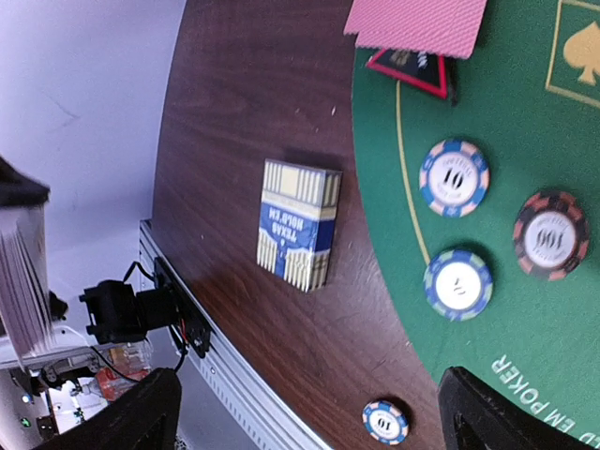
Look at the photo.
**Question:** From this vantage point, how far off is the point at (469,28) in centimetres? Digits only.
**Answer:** 13.1

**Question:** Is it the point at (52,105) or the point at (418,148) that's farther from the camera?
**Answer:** point at (52,105)

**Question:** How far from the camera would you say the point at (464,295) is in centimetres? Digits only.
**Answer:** 15.7

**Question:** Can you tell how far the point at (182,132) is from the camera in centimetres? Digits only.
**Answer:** 41.7

